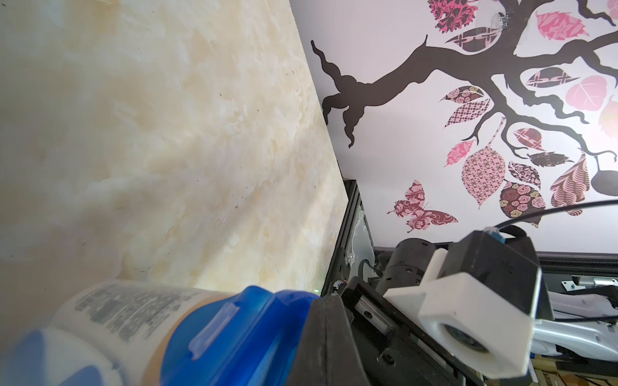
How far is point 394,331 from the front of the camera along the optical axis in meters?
0.163

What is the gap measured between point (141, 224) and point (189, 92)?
0.389ft

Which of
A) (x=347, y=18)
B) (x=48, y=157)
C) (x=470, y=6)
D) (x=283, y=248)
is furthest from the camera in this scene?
(x=347, y=18)

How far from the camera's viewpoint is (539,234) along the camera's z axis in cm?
60.0

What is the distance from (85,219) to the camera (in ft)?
0.513

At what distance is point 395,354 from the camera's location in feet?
0.502

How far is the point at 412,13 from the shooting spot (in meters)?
0.427

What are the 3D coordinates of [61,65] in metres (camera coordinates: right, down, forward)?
(-0.150, -0.073, 0.148)

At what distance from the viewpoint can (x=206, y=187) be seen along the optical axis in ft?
0.771

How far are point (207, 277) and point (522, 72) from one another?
0.614 m

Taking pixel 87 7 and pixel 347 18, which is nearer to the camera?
pixel 87 7

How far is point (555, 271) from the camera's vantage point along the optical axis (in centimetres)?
60.8

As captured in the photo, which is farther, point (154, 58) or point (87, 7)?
point (154, 58)

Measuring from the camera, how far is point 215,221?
0.242 m

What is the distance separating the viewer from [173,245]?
20.5 centimetres

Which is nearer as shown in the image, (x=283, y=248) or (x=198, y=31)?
(x=198, y=31)

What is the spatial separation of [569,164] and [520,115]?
16.0cm

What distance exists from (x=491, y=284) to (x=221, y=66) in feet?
0.956

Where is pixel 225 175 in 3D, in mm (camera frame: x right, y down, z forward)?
(-88, -18, 256)

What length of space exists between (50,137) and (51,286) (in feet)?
0.260

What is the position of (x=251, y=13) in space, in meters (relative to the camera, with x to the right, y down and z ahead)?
(-0.078, -0.228, 0.310)

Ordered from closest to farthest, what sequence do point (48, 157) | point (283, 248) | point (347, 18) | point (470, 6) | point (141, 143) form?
point (48, 157) → point (141, 143) → point (283, 248) → point (470, 6) → point (347, 18)

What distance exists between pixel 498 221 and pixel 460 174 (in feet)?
0.595
